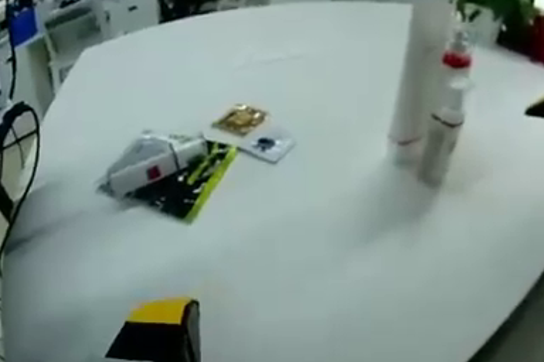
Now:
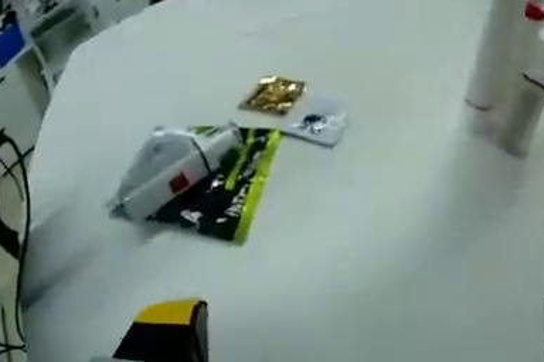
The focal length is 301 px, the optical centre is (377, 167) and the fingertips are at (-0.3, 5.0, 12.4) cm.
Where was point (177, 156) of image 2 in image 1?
[156, 153]
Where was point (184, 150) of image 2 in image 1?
[162, 150]
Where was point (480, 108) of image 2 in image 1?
[401, 142]
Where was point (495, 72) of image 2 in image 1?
[411, 111]
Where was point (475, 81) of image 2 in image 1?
[395, 119]
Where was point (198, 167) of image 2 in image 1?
[170, 163]
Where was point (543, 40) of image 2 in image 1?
[450, 83]
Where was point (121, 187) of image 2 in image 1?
[109, 169]
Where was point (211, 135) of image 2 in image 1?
[184, 142]
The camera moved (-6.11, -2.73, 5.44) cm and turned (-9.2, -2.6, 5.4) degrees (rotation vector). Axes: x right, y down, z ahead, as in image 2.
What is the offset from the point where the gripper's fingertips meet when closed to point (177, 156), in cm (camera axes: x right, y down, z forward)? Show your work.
Match in image 1: (156, 153)
Lens distortion: too large to triangulate
Estimated depth ≈ 20.7 cm
Right of the camera ≈ -16.4 cm
Down from the camera ≈ -0.9 cm
Offset = (right, down, depth) − fingertips = (-16.4, -0.9, 20.7) − (-0.3, 5.0, 12.4) = (-16.1, -5.9, 8.3) cm
Between the fingers? no
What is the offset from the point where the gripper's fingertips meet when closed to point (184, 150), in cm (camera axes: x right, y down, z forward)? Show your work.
Match in image 1: (162, 150)
Lens distortion: too large to triangulate
Estimated depth ≈ 21.2 cm
Right of the camera ≈ -16.0 cm
Down from the camera ≈ -1.4 cm
Offset = (right, down, depth) − fingertips = (-16.0, -1.4, 21.2) − (-0.3, 5.0, 12.4) = (-15.7, -6.4, 8.8) cm
Between the fingers? no
